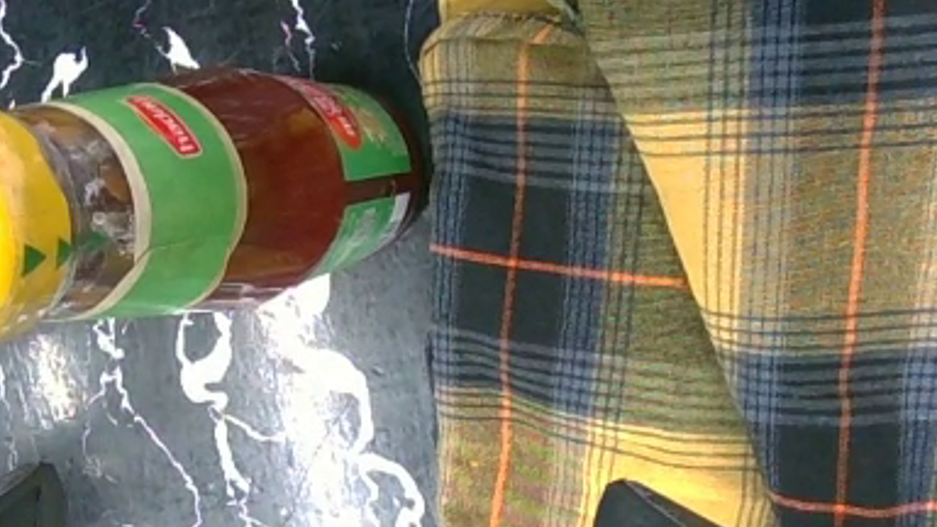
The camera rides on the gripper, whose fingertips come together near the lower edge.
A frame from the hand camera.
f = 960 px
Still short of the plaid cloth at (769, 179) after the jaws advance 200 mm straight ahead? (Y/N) N
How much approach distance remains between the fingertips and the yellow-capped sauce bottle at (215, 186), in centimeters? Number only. 4.8
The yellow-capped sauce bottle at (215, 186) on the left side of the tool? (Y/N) Y
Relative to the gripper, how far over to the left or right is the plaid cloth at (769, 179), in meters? 0.101 right
